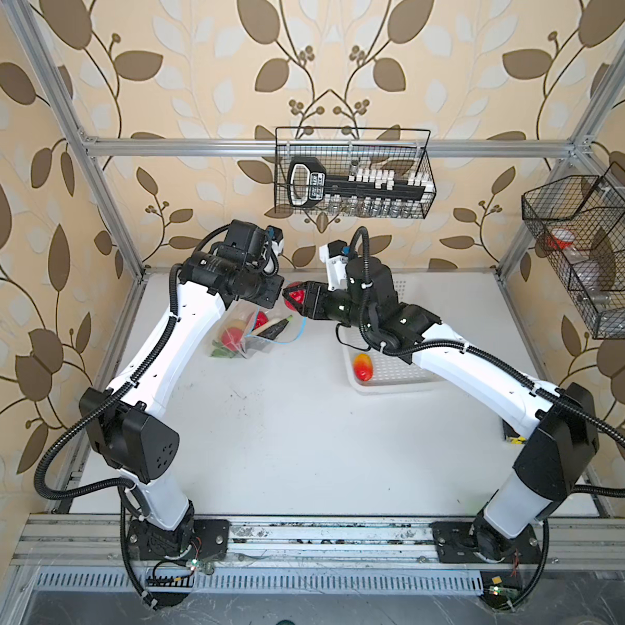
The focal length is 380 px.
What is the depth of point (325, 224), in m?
1.132
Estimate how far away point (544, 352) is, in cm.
107.8
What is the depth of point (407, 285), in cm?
108.0
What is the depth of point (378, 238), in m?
1.157
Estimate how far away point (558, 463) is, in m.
0.431
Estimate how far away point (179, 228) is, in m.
1.137
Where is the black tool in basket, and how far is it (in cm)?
(364, 192), 84.4 cm
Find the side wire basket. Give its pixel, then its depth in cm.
(600, 241), 82.0 cm
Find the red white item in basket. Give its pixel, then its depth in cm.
(562, 238), 81.7 cm
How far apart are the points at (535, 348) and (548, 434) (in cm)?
78.6
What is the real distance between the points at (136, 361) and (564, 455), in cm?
51.0
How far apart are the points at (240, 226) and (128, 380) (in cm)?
28.0
